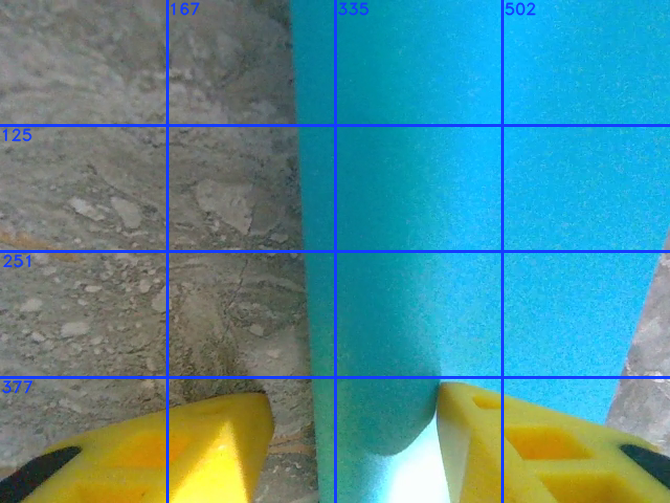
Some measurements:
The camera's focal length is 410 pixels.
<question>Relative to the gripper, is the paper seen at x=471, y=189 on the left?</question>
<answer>No.</answer>
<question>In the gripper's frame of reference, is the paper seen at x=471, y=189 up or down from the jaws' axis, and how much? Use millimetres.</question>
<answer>You need 50 millimeters up.</answer>
